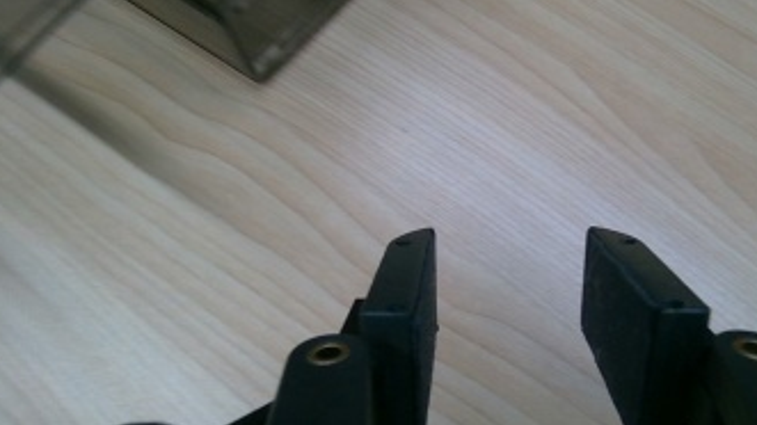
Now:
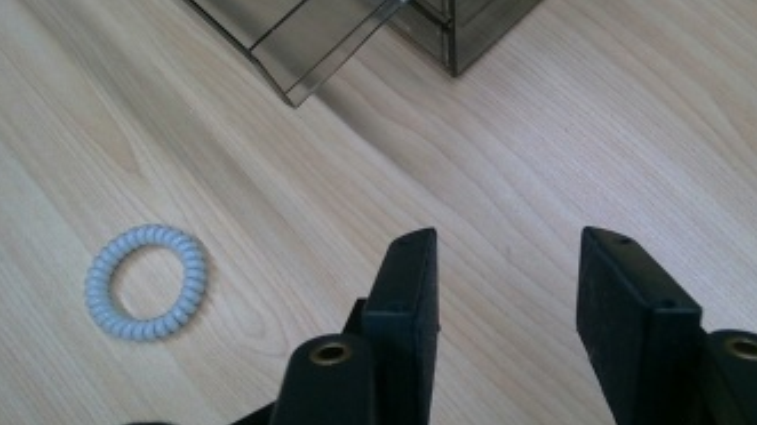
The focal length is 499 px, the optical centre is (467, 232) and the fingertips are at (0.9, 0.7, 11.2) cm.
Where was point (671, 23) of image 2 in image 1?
out of view
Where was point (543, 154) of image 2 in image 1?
[377, 162]
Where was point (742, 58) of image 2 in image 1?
[603, 24]
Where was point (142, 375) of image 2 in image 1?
out of view
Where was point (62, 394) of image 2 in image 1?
out of view
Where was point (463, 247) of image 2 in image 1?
[279, 293]
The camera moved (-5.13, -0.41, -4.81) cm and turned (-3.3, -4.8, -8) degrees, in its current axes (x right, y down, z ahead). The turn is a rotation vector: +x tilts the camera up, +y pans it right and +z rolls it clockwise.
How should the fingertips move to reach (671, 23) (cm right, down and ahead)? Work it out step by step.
In image 1: out of view, so can't triangulate
Estimated depth ~ 26.8 cm
Right of the camera = (x - centre x) * depth / focal length = (671 - 467) * 26.8 / 499 = 11.0 cm
Down from the camera = (y - centre y) * depth / focal length = (23 - 232) * 26.8 / 499 = -11.2 cm
From the fingertips = (right, down, depth) - fingertips = (11.0, -11.2, 26.8) - (0.9, 0.7, 11.2) = (10.1, -11.9, 15.6) cm
Would closing now pinch that exact spot? no
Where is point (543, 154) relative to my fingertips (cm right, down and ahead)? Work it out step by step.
In image 1: (377, 162)
Lens distortion: small
Corrected for the turn = (377, 162) rotated by (3.3, 4.8, 8) degrees = (431, 124)
Parallax in x = 431 - 543 = -112 px
Pixels from centre = 431 - 467 = -36 px
Depth = (focal length * move right - pixels from centre * move ahead) / parallax = (499 * (-5.13) - (-36) * (-4.81)) / (-112) = (-2559.87 - 173.16) / (-112) = -2733.03 / (-112) = 24.4 cm
Right of the camera = (x - centre x) * depth / focal length = (543 - 467) * 24.4 / 499 = 3.7 cm
Down from the camera = (y - centre y) * depth / focal length = (154 - 232) * 24.4 / 499 = -3.8 cm
From the fingertips = (right, down, depth) - fingertips = (3.7, -3.8, 24.4) - (0.9, 0.7, 11.2) = (2.8, -4.5, 13.2) cm
Would closing now pinch that exact spot? no
